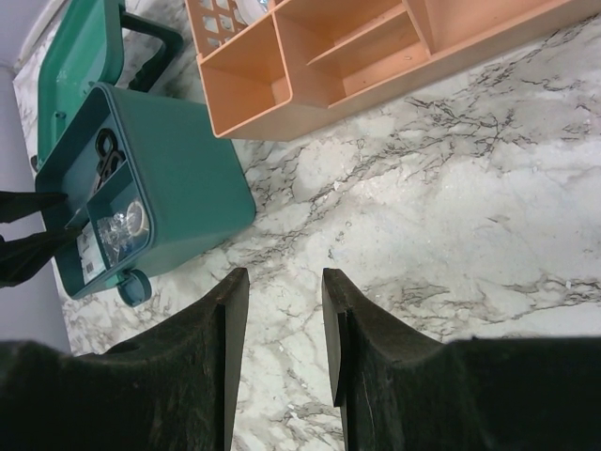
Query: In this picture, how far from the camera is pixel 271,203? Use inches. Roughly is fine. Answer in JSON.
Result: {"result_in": 15}
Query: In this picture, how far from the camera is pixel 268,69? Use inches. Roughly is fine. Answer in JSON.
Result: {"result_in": 13}
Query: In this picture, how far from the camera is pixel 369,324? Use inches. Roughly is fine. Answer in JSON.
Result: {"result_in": 3}
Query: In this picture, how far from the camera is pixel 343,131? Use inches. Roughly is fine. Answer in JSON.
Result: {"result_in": 13}
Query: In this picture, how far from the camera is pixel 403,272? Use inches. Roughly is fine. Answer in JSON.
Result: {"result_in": 12}
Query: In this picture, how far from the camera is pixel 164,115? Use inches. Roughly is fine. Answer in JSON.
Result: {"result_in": 14}
